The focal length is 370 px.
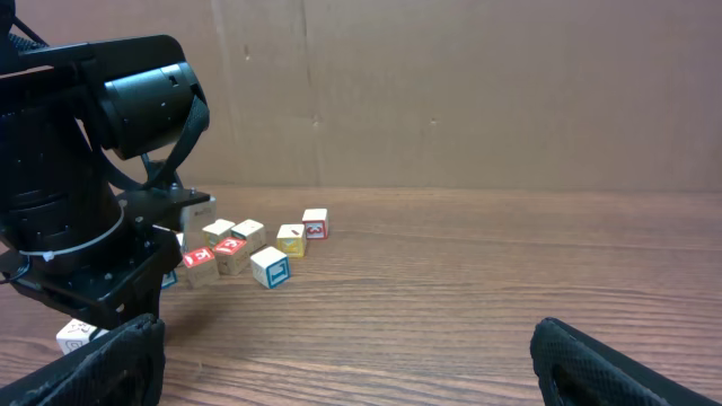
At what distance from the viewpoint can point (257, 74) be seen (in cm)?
58.7

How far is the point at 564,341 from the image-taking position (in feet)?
0.27

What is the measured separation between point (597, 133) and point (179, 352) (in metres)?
0.61

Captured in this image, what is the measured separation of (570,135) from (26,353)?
706mm

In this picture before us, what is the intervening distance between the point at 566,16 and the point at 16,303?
75.5 cm

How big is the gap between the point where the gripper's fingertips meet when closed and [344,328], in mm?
262

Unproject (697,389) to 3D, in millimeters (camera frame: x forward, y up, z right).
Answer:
(273, -141, 255)

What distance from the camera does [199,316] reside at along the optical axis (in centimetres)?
36.6

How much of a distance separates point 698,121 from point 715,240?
0.18 m

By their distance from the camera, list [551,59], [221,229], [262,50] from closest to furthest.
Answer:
[221,229]
[551,59]
[262,50]

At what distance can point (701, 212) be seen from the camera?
1.668 feet

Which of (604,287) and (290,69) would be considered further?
(290,69)

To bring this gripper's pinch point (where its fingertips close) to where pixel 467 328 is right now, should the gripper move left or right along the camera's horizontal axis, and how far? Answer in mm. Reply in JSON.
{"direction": "right", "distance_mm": 102}

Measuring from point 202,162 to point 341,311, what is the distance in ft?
1.48

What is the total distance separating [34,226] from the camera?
0.20m

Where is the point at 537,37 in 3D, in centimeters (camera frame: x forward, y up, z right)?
(50.4, 22.8, 25.0)

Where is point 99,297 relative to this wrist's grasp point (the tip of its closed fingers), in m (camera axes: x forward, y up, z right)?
(0.123, -0.023, -0.154)

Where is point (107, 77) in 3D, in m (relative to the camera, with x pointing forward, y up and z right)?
(0.207, 0.071, -0.143)

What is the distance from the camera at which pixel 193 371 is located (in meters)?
0.31

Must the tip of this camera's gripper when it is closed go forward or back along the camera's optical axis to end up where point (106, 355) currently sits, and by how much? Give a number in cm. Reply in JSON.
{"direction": "back", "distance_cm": 2.4}

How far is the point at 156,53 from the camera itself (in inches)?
8.78

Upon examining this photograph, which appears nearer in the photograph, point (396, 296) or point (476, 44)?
point (396, 296)

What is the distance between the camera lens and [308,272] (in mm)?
424

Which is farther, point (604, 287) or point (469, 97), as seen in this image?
point (469, 97)

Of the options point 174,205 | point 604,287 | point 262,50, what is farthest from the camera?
point 262,50

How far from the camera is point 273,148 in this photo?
0.64m

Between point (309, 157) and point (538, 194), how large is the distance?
38.2cm
